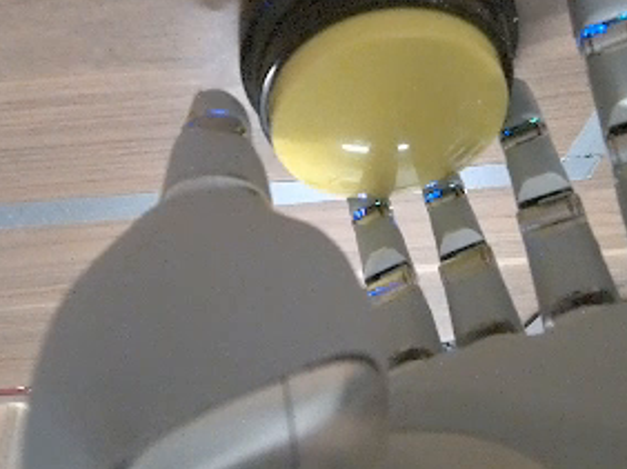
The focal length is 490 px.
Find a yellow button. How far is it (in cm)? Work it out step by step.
Position in the image: (390, 87)
Opposite edges: (269, 131), (501, 70)
Size in pixels = √((501 - 269)² + (131 - 70)²) = 240 px
True size ≈ 6.1 cm
Depth = focal length × true size / size in pixels = 490 × 6.1 / 240 = 12.5 cm
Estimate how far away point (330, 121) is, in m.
0.13
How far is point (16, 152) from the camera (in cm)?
18.5
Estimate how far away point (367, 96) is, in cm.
12.3
